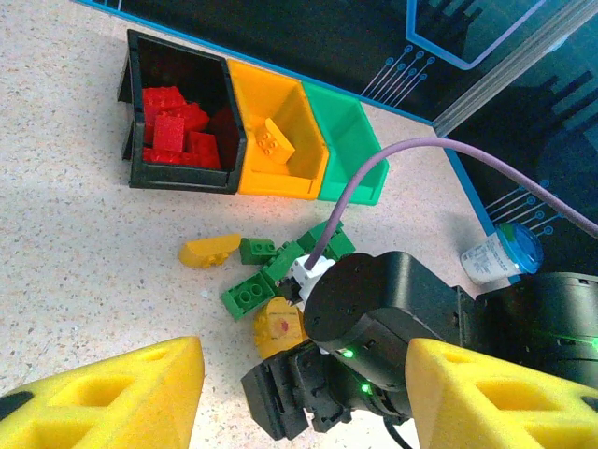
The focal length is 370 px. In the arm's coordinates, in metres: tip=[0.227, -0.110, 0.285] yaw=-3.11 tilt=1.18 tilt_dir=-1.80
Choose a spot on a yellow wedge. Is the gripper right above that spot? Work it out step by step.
Yellow wedge: pixel (210, 249)
Going straight down, the gripper lands at: (115, 442)
Offset right in the image ≈ 0.038 m
Offset up in the image ≈ 0.175 m
Image right, in the arm's axes = (cos(yaw), sin(yaw)) = (cos(-3.11), sin(-3.11)) = (-1.000, -0.032)
Image up, in the arm's axes = (-sin(yaw), cos(yaw)) = (0.032, -1.000)
Move = offset right * image right + offset up * image up = 0.038 * (-1.000, -0.032) + 0.175 * (0.032, -1.000) = (-0.032, -0.176) m
New position = tip + move = (0.227, -0.110) + (-0.032, -0.176) = (0.195, -0.286) m
Length of the move = sqrt((-0.032)^2 + (-0.176)^2) = 0.179 m
Lined up (within 0.02 m)? 0.179 >= 0.02, so no
